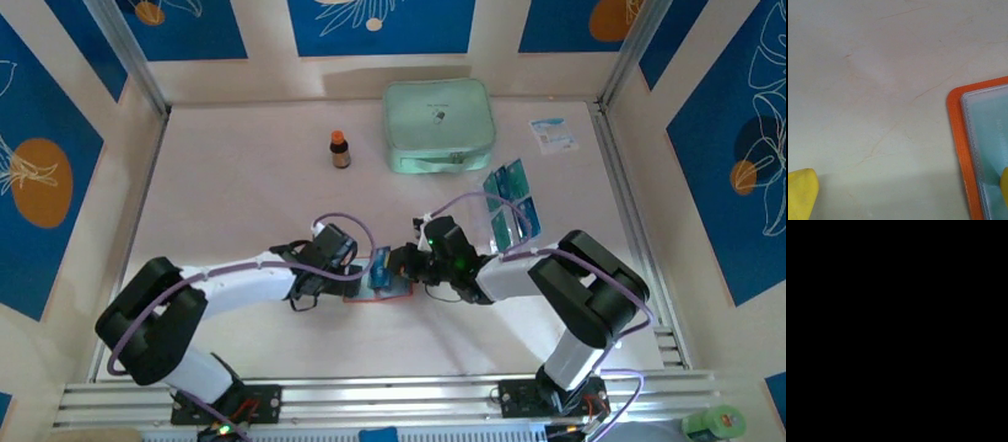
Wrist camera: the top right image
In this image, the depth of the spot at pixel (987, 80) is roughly 10 centimetres.
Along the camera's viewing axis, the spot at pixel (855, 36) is 10 centimetres out.
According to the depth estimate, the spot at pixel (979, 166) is 10 centimetres from the camera.
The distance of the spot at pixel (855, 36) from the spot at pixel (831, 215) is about 10 centimetres.
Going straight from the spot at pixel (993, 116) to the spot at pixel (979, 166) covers 3 centimetres.
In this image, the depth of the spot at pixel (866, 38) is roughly 10 centimetres.
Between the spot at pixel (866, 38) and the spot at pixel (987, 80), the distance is 7 centimetres.
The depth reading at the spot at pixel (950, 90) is 10 centimetres.
